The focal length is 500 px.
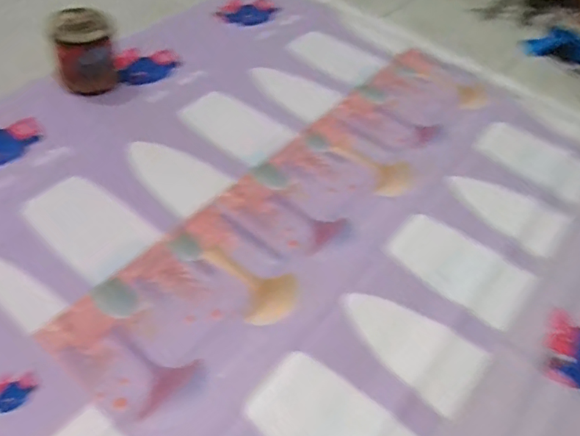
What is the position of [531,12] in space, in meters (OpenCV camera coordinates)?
(0.784, -0.677, 1.800)

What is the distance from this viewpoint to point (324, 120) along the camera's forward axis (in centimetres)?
123.2

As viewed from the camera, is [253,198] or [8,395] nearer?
[8,395]

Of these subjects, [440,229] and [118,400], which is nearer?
[118,400]

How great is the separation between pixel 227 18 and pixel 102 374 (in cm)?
113.9

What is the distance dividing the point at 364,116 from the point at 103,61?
64.4 cm

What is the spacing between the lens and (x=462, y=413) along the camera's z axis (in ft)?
2.760

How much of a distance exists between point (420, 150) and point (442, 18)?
2.301 ft

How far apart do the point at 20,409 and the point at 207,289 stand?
1.177 ft

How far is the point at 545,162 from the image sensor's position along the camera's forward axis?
1270 mm

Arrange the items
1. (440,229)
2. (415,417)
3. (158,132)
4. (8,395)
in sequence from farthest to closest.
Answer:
(158,132) > (440,229) > (415,417) > (8,395)

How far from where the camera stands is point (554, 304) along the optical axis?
100.3cm

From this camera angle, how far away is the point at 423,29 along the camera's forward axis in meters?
1.682

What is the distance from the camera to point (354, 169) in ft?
3.860

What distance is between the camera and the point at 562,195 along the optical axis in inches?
48.00

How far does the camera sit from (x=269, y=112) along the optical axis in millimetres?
1370

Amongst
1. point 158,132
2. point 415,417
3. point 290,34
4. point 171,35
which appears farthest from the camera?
point 290,34

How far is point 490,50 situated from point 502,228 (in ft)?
2.569

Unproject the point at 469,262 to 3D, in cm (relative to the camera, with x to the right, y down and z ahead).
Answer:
(34.0, 8.8, 101.9)

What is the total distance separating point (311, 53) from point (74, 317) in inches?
42.90

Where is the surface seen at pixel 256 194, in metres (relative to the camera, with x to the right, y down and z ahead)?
(-0.074, -0.049, 1.056)

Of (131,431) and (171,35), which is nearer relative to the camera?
(131,431)

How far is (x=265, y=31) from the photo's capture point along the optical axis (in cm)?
155.1
